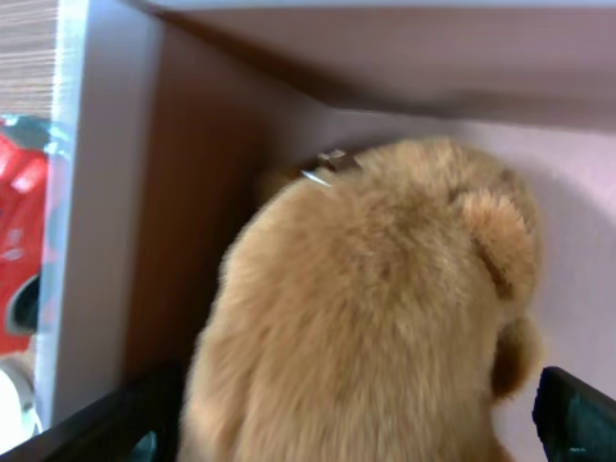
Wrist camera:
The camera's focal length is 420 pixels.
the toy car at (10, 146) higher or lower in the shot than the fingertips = Higher.
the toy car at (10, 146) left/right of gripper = Left.
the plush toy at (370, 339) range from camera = 7 centimetres.
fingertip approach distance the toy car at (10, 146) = 8 centimetres.
